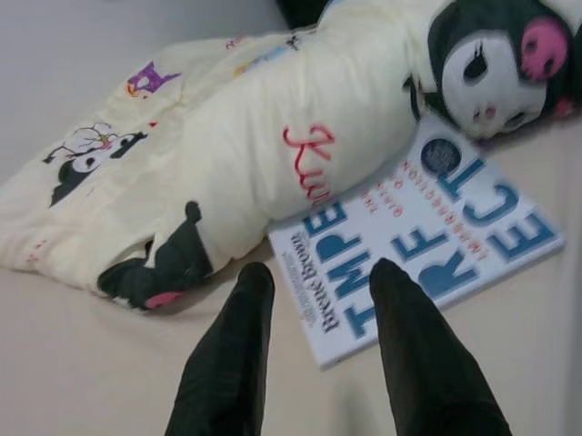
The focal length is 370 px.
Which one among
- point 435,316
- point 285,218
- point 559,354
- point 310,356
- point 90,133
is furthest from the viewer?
point 90,133

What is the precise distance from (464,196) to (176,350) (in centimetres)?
28.4

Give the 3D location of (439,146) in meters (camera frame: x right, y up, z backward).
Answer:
(0.119, 0.057, -0.304)

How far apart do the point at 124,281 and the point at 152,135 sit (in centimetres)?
29.6

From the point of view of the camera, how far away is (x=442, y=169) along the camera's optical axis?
0.31 metres

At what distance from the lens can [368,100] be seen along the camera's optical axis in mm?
286

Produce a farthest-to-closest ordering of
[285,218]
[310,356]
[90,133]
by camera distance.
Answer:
[90,133] > [285,218] > [310,356]

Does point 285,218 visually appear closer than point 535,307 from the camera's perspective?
No

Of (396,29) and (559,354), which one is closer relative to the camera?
(559,354)

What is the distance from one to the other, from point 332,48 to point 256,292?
0.918ft

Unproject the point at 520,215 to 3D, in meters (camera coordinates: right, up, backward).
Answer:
(0.165, 0.000, -0.270)

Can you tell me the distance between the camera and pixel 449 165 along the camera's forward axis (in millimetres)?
302

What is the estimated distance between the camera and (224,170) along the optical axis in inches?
12.15

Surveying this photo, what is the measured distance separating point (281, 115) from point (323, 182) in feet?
0.21

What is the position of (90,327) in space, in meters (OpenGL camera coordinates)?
(-0.230, -0.126, -0.418)

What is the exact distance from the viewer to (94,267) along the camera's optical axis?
0.40 m

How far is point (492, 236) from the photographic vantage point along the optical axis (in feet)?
0.89

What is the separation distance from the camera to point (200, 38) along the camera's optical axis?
0.93 m

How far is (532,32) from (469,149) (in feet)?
0.30

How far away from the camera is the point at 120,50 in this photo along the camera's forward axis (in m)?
0.80

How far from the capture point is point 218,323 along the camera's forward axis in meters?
0.07

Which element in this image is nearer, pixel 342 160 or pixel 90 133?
pixel 342 160

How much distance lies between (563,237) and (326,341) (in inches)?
7.08
